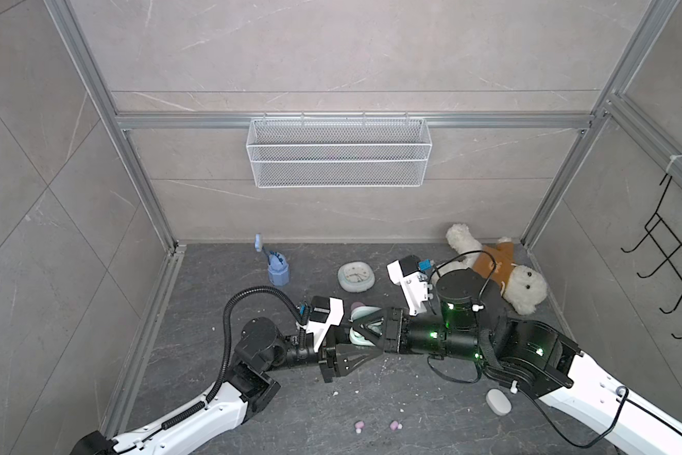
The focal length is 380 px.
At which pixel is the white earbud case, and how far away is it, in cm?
(496, 403), 86.4 cm
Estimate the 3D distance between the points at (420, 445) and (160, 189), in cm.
99.2
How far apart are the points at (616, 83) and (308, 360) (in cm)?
93.6
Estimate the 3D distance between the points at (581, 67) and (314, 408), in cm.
99.9
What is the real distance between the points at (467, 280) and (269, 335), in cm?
29.0
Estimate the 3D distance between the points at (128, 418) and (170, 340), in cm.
20.8
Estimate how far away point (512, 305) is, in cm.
104.4
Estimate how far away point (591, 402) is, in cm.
41.4
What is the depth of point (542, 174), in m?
1.06
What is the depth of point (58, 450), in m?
0.77
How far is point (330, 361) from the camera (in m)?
0.59
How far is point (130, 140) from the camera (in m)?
0.98
